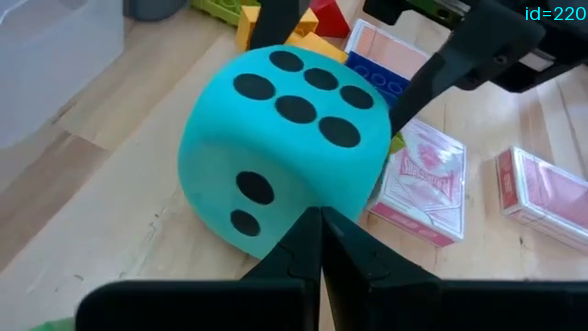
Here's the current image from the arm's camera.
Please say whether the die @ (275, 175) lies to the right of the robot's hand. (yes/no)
no
